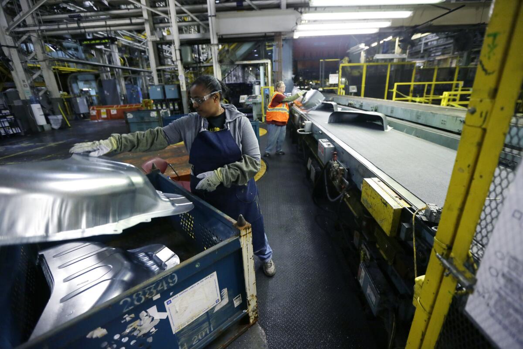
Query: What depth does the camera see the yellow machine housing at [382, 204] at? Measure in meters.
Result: approximately 1.565 meters
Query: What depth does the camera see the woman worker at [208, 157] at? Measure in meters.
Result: approximately 1.977 meters
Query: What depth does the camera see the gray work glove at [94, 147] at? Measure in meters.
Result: approximately 1.734 meters
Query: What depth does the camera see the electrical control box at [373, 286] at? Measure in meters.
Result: approximately 1.793 meters
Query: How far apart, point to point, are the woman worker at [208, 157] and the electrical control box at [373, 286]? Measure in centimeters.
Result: approximately 143.6 centimeters
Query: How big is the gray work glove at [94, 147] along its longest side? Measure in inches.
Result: approximately 11.9 inches
